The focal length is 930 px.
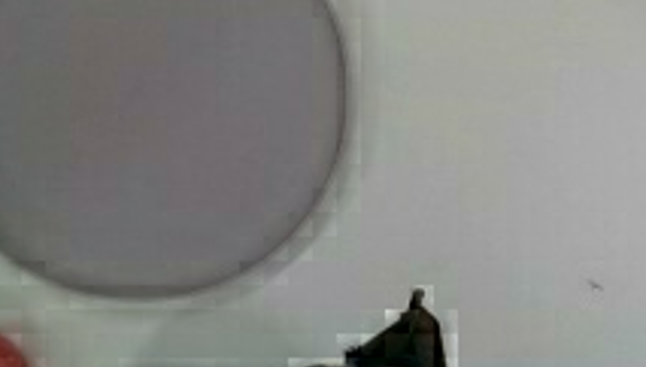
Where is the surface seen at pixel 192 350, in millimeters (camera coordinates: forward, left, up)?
(560, 76, -98)

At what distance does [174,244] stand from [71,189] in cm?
6.6

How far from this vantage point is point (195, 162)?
1.781 feet

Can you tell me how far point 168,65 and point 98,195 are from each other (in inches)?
3.31

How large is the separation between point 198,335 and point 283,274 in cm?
6.1

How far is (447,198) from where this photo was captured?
0.55 m

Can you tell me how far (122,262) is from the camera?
54.5 cm

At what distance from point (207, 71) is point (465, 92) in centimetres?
15.1

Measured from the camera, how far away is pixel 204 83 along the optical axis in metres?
0.54

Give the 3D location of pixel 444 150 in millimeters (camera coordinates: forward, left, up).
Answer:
(554, -72, 20)

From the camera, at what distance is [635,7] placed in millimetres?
549

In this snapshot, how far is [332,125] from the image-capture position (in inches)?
21.28

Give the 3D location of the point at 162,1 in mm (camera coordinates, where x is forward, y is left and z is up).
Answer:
(543, 91, 104)

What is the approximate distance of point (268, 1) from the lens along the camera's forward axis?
540mm

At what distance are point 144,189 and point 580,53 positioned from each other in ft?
0.88

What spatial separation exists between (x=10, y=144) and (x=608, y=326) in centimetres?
35.8

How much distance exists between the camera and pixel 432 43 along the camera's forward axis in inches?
21.94

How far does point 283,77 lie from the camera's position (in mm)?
541
